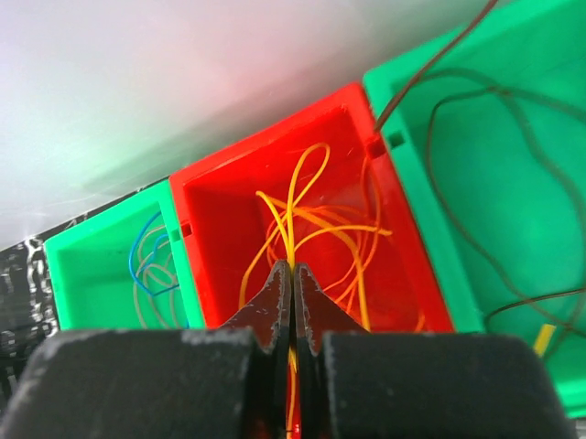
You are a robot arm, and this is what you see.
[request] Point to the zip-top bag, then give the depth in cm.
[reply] I don't see the zip-top bag anywhere in the frame.
